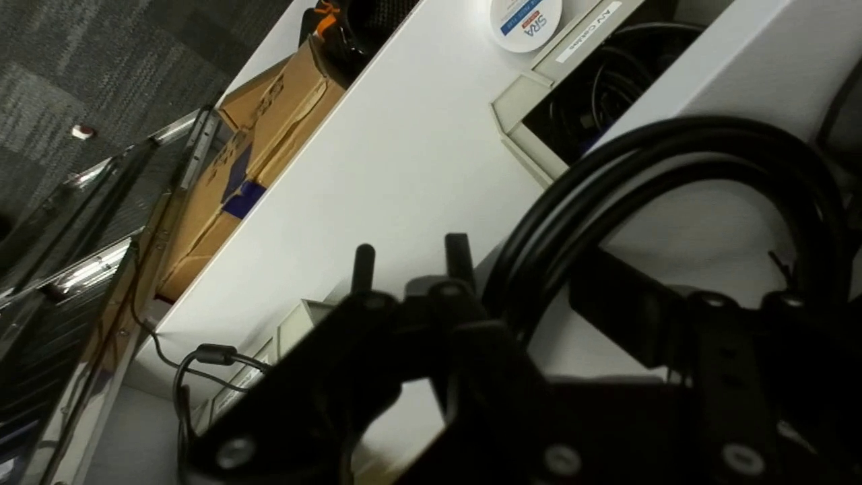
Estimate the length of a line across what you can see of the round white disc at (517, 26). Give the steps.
Real size ≈ 5.5 cm
Endpoints: (492, 26), (557, 26)
Size in the image = 557 - 492 = 65 px
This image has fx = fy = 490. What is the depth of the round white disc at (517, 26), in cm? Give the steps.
Distance = focal length · real size / size in the image = 490 · 5.5 / 65 = 41.5 cm
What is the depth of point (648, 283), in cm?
13.2
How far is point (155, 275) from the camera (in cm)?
60.7
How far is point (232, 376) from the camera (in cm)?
45.6
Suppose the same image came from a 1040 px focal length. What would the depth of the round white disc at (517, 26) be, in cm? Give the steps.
Distance = focal length · real size / size in the image = 1040 · 5.5 / 65 = 88.0 cm
